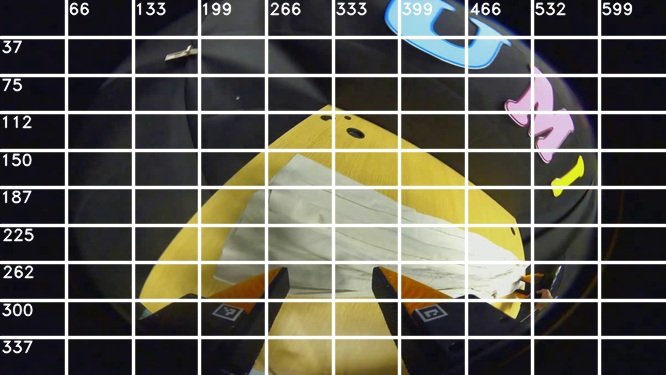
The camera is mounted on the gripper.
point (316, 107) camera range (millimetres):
618
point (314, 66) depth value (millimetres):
449
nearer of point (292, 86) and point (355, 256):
point (355, 256)
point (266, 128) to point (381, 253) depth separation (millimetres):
325
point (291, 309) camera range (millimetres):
148
